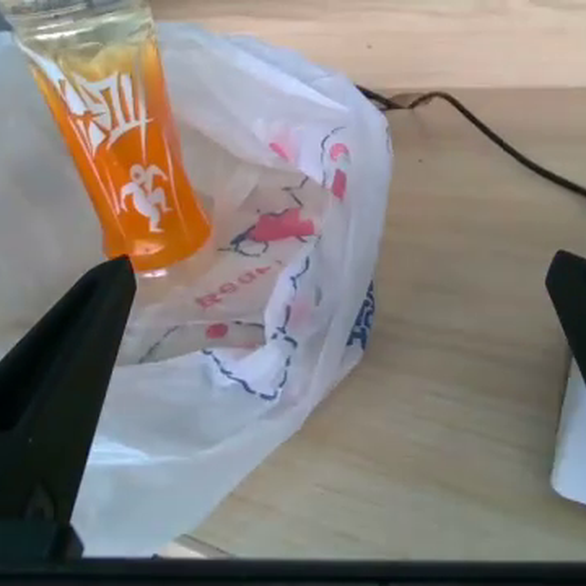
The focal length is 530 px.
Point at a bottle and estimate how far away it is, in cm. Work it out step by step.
Position in the image: (121, 163)
Endpoints: (65, 143), (168, 98)
Size in pixels = √((168 − 65)² + (143 − 98)²) = 112 px
Actual size ≈ 6.1 cm
Depth = focal length × actual size ÷ size in pixels = 530 × 6.1 ÷ 112 = 28.9 cm
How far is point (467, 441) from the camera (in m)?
0.214
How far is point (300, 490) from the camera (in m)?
0.214
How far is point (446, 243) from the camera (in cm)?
32.4
